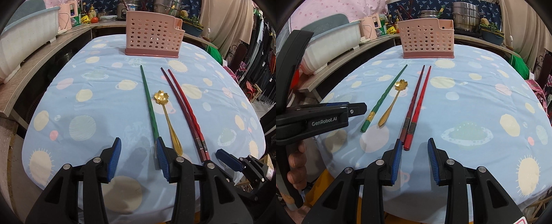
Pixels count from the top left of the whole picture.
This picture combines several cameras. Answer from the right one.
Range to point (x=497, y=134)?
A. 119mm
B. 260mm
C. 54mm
A
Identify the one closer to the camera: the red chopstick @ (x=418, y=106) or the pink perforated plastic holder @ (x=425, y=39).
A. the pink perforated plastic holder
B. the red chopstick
B
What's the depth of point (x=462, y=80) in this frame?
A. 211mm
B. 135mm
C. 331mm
A
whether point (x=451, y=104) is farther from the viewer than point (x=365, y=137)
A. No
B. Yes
B
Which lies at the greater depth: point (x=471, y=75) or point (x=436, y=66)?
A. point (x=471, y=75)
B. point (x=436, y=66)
B
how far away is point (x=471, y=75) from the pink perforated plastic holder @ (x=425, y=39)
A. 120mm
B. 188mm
B
